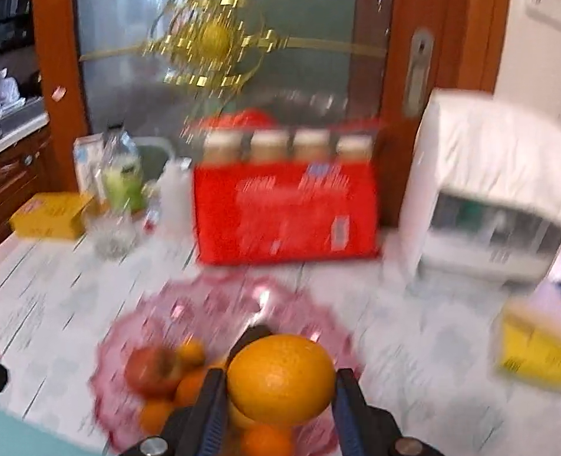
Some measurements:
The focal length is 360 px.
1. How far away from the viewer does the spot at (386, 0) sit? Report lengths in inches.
19.6
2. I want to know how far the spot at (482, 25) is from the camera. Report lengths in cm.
44.9
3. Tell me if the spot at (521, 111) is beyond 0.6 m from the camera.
no
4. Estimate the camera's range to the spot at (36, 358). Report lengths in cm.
38.6
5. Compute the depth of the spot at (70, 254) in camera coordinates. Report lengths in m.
0.579
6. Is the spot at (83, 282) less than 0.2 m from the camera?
no
